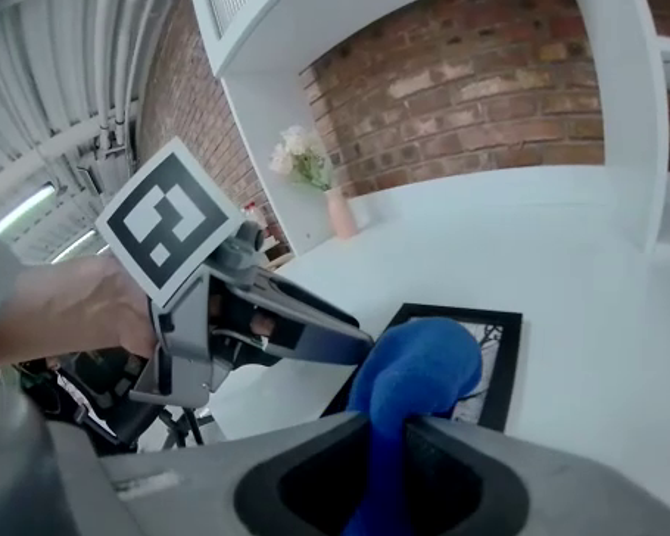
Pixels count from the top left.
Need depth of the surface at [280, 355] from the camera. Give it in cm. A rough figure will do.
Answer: Maybe 14 centimetres.
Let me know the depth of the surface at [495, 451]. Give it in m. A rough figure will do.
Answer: Roughly 0.04 metres from the viewpoint.
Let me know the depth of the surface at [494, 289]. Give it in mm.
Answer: Its depth is about 192 millimetres.
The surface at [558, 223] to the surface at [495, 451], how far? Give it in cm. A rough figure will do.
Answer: Approximately 40 centimetres.
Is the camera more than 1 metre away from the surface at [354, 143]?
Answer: no
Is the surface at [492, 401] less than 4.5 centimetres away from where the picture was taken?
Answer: no
